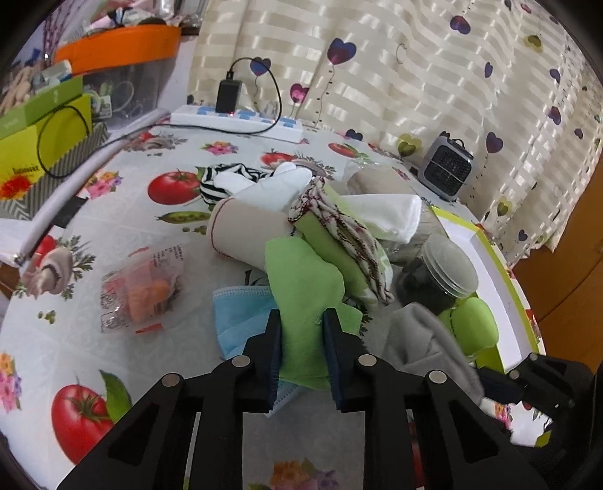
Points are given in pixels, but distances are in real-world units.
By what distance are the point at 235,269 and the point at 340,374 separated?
0.131 m

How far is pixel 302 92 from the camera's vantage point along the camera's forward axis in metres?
0.434

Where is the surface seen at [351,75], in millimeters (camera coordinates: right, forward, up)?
(110, 381, 391)

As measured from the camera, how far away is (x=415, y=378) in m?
0.069

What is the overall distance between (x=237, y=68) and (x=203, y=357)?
52.1 centimetres

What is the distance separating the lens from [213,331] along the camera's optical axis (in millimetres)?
145

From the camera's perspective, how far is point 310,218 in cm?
14.6

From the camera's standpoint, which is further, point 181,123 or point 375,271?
point 181,123

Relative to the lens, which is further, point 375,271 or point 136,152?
point 136,152

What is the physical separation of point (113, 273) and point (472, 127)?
813 millimetres

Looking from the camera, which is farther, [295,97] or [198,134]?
[295,97]

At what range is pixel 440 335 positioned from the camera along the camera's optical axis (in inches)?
4.15

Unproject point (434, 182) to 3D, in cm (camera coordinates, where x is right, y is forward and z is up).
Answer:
(31.4, 46.1, 17.2)

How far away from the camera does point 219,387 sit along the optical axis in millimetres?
63

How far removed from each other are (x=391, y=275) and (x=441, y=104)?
54.4 cm

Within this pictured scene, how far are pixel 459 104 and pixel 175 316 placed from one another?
0.727 meters

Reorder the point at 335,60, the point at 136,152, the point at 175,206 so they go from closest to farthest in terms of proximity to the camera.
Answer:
the point at 175,206 < the point at 136,152 < the point at 335,60

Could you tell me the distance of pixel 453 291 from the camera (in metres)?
0.163

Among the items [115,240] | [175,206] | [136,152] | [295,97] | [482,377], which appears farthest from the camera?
[295,97]

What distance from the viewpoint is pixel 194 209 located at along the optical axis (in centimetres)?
21.3

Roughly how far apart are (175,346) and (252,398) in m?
0.095

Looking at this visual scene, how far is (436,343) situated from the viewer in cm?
10.3

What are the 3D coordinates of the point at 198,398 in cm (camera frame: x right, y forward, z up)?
(-3.4, 6.2, -4.8)
